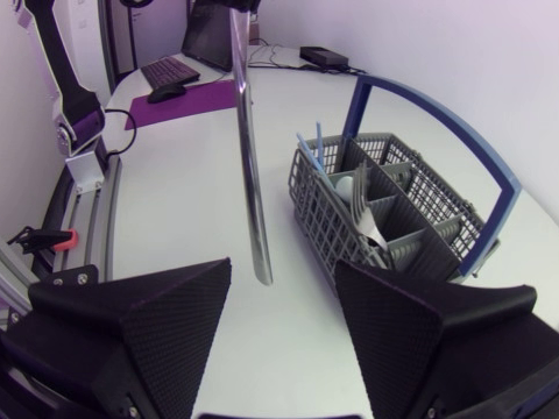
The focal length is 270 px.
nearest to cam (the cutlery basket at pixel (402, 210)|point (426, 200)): the cutlery basket at pixel (402, 210)
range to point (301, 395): 21.4cm
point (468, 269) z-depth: 17.0cm
